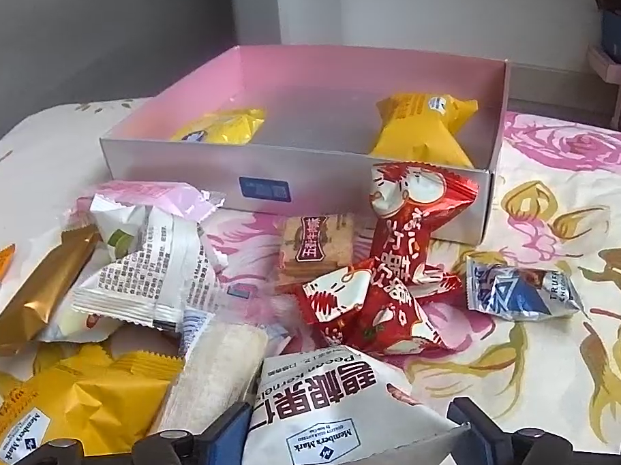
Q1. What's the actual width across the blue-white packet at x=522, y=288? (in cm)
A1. approximately 2.4 centimetres

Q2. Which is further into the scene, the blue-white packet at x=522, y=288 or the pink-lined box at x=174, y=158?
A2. the pink-lined box

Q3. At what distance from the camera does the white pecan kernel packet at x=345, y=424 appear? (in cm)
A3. approximately 12.2 centimetres

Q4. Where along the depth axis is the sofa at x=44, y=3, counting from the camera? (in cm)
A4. approximately 54.0 centimetres

